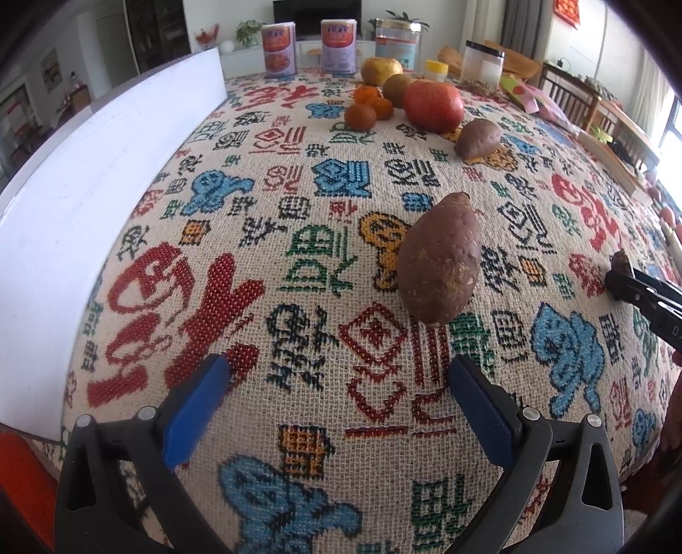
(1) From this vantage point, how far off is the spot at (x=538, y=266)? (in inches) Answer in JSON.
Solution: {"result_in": 5.5}
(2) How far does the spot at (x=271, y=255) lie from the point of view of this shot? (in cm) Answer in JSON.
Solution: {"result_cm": 14.5}
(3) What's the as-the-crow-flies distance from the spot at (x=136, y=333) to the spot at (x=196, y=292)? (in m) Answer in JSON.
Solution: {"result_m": 0.047}
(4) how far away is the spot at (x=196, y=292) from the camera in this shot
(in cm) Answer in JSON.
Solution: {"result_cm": 13.2}
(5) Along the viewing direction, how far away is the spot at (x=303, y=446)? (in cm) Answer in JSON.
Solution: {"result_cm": 9.3}
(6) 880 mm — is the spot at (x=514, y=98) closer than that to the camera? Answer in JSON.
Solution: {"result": true}
